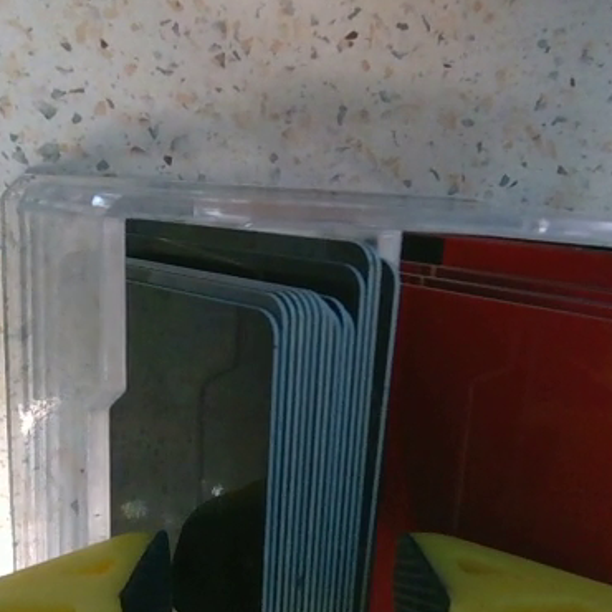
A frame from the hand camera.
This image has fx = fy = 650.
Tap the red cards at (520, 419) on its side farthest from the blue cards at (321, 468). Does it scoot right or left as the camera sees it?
Left

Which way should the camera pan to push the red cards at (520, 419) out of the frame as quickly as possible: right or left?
Left

